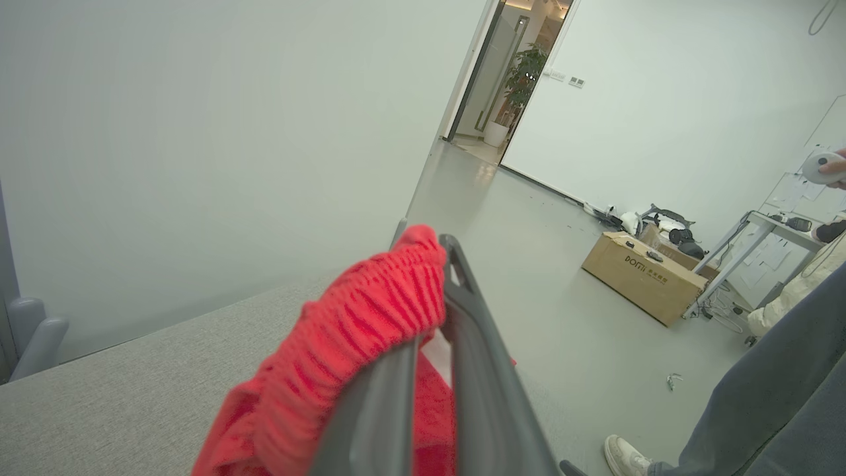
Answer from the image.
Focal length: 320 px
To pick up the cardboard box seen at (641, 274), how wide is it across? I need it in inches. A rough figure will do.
13 in
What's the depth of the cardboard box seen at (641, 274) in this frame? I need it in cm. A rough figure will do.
181 cm
